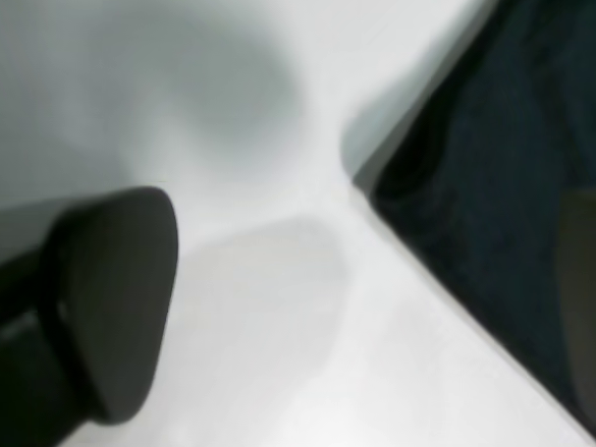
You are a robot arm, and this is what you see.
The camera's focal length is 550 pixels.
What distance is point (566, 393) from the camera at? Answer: 182 millimetres.
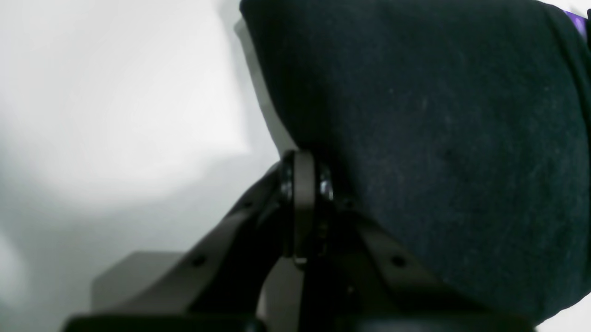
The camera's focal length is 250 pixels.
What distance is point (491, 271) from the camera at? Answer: 126 millimetres.
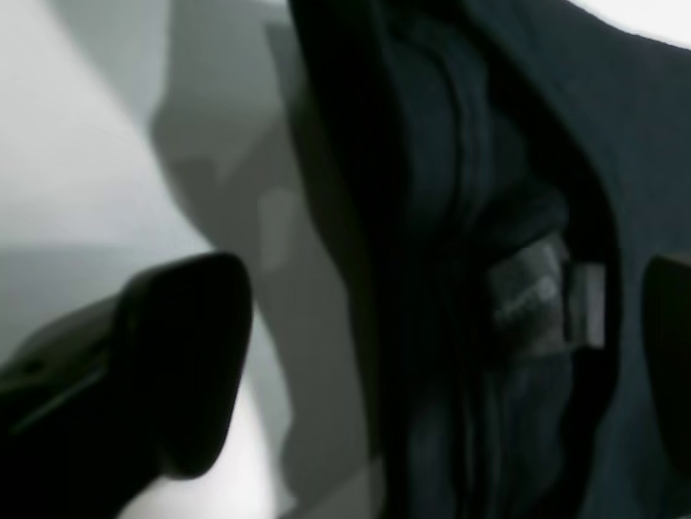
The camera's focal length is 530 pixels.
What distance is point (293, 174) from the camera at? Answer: 141 millimetres.
